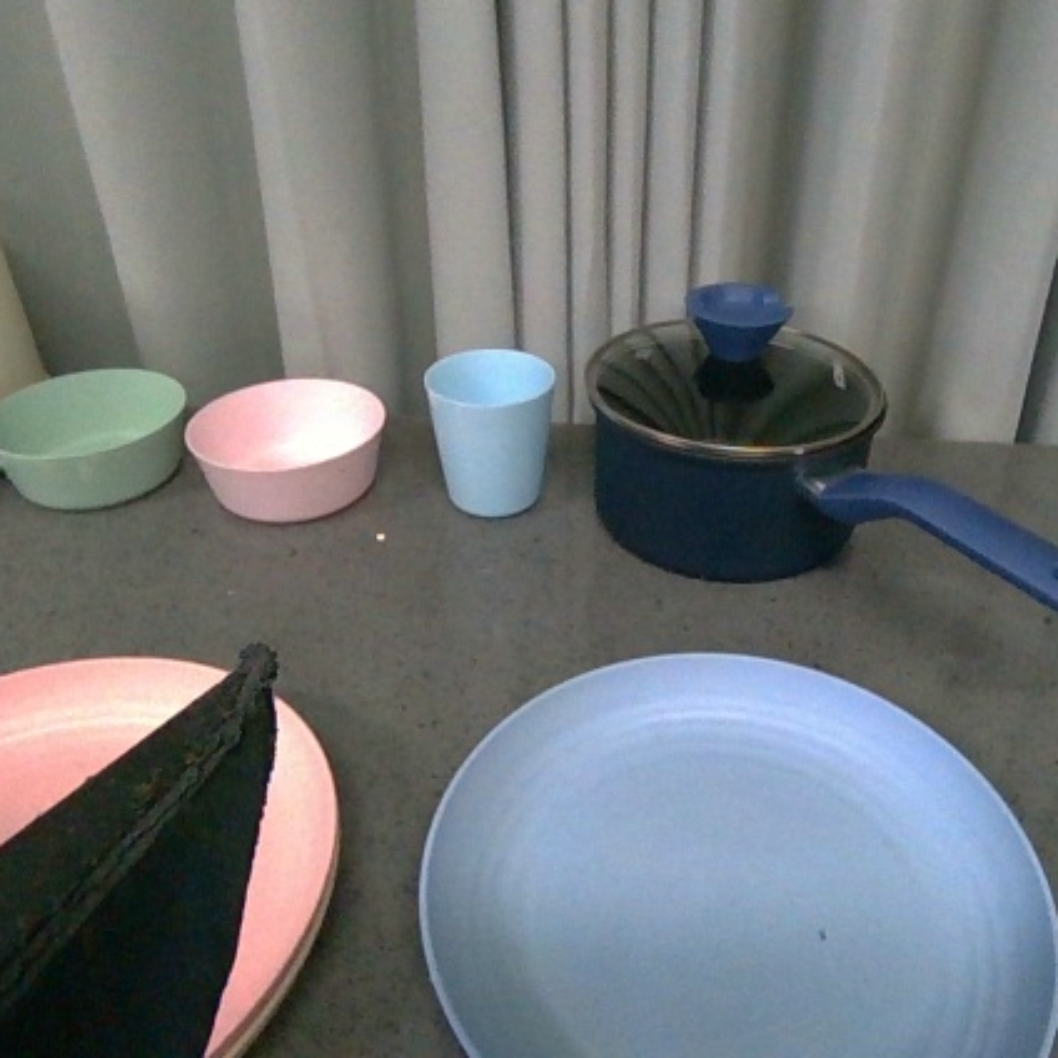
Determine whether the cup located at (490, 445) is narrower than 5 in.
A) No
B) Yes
B)
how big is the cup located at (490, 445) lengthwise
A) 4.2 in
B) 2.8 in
A)
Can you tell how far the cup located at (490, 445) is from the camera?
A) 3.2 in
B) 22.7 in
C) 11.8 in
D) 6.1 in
B)
